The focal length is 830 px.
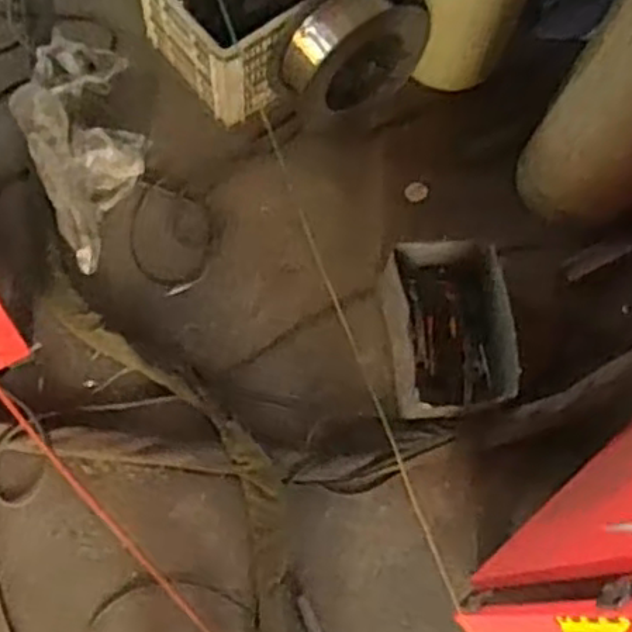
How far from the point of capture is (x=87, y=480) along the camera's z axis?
1.353 metres

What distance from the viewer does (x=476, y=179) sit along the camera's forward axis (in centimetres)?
162.4

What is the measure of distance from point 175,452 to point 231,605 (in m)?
0.269

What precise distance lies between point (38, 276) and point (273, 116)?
541 mm

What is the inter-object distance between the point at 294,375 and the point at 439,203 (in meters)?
0.459

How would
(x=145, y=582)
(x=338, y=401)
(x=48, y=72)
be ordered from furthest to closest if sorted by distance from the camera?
(x=48, y=72), (x=338, y=401), (x=145, y=582)

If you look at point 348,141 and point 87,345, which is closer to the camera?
point 87,345

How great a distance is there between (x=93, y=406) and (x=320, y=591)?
1.624 feet

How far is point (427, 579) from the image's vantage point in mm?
1355

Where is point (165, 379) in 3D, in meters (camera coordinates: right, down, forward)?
(-0.264, 0.111, 1.436)

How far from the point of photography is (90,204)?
1507 mm

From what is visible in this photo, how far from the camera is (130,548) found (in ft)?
4.321

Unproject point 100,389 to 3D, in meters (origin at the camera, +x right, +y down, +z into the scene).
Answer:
(-0.375, 0.128, 1.419)

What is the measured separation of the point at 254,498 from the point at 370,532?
8.03 inches

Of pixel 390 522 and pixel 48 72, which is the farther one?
pixel 48 72

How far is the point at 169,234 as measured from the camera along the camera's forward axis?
1.555m

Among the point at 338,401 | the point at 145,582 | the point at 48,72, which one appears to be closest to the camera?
the point at 145,582

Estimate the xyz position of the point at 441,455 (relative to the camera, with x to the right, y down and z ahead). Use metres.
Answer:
(0.208, 0.233, 1.387)

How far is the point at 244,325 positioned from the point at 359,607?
520 mm

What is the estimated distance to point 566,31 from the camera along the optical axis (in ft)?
5.741

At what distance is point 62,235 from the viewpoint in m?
1.487

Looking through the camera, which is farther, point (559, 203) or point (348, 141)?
point (348, 141)

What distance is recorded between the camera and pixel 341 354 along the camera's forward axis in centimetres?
147.3
